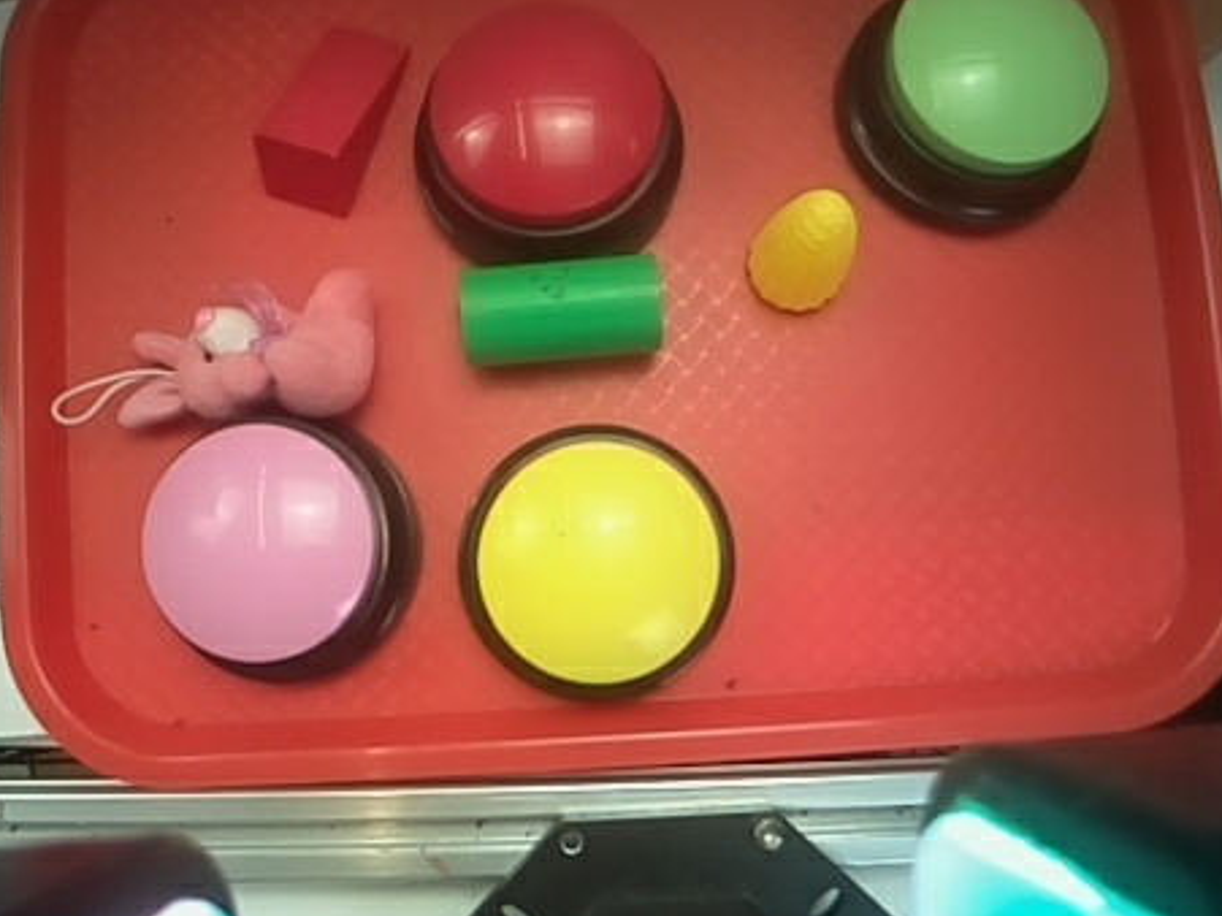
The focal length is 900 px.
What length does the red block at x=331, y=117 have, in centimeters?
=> 5.9 centimeters
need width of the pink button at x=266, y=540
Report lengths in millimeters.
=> 67 millimeters
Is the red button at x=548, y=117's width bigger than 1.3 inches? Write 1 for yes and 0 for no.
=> 1
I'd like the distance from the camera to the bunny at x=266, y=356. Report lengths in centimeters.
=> 25.8 centimeters
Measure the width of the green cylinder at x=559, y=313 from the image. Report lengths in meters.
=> 0.030 meters
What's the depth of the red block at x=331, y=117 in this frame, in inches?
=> 10.7 inches
